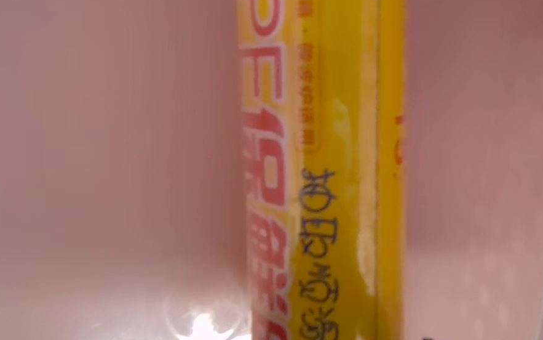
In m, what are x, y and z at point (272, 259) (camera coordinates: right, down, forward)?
(0.001, 0.016, 0.082)

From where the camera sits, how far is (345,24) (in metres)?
0.07

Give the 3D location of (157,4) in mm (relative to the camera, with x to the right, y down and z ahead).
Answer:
(-30, -42, 113)

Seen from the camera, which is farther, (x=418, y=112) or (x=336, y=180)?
(x=418, y=112)

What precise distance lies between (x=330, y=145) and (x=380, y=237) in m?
0.02

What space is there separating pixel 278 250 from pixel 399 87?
3.7 centimetres

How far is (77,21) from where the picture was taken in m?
0.11

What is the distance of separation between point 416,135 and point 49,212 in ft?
0.35

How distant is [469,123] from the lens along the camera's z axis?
124mm

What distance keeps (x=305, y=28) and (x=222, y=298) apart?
8.8cm

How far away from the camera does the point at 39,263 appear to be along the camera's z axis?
126 millimetres

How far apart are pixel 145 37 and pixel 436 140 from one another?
0.09 metres

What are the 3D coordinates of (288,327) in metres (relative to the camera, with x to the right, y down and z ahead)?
(0.004, 0.028, 0.082)

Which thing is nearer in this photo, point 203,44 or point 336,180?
point 336,180

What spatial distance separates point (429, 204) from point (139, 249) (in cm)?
8.9

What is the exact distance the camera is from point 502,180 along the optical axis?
128 mm

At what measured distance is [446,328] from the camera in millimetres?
138

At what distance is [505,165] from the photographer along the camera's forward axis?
0.418ft

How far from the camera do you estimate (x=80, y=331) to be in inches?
5.18

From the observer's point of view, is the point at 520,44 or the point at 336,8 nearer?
the point at 336,8

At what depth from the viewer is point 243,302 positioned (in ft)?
0.44
